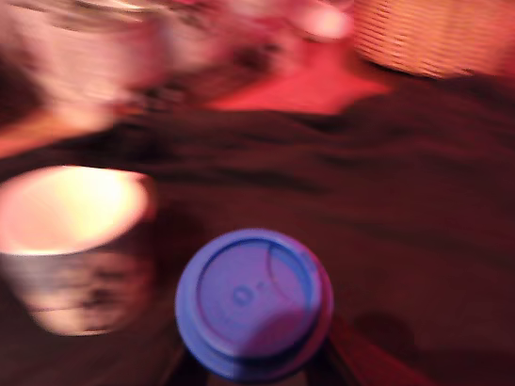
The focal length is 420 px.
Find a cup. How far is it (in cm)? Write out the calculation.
Pixel: (65, 232)
Endpoints: (58, 333), (65, 166)
Span in the image = sqrt((65 - 58)^2 + (333 - 166)^2) = 167 px
Actual span: about 10.9 cm
Depth = focal length * actual span / span in the image = 420 * 10.9 / 167 = 27.4 cm
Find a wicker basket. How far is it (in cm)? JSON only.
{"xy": [439, 30], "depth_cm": 51.1}
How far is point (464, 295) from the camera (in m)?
0.289
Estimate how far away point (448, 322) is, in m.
0.274
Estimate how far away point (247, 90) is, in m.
0.545
